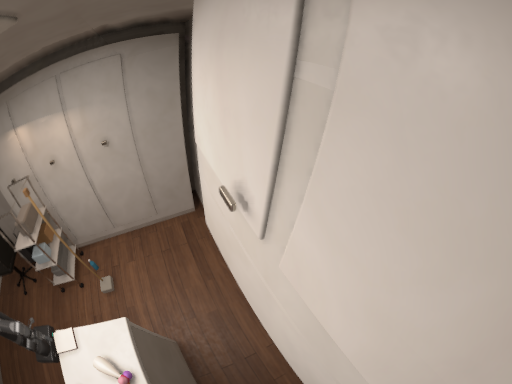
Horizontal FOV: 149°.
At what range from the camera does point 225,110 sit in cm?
33.8

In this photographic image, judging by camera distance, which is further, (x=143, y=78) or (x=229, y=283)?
(x=229, y=283)

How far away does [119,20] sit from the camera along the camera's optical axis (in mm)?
859

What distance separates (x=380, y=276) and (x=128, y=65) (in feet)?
7.030

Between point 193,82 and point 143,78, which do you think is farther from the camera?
point 143,78

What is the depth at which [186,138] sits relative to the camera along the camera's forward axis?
2.622m

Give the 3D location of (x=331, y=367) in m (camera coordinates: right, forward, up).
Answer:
(0.152, 0.262, -0.354)

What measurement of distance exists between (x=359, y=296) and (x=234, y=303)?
2138 mm

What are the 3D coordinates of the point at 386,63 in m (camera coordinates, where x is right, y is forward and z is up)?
(0.086, 0.089, 0.085)

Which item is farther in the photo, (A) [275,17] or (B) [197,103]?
(B) [197,103]

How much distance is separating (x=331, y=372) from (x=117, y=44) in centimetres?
236.5

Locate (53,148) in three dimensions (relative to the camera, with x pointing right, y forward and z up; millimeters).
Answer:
(-2119, 1227, 455)

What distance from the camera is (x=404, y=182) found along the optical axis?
0.354ft

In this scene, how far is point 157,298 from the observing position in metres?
1.842

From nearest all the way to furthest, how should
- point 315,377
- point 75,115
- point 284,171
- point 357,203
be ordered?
point 357,203, point 284,171, point 315,377, point 75,115

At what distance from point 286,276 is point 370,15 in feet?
1.151

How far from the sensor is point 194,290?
200.2 centimetres

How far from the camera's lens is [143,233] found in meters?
2.488

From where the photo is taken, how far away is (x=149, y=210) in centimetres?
243.8

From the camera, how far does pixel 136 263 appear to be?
6.962ft

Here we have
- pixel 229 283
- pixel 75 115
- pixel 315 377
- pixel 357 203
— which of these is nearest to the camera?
pixel 357 203

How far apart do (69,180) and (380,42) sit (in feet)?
8.695

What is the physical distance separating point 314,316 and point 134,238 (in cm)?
285.0
